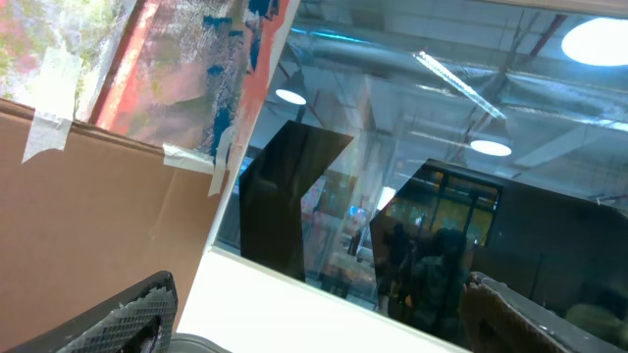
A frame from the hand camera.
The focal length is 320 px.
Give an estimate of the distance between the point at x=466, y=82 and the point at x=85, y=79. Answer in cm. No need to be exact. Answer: about 84 cm
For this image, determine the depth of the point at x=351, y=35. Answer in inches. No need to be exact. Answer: about 37 in
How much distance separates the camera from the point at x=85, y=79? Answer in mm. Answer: about 482 mm
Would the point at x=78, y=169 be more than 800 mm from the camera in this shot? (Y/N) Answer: N
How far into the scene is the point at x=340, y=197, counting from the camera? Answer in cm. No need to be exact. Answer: about 88 cm
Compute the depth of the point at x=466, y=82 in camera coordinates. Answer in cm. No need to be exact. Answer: about 84 cm
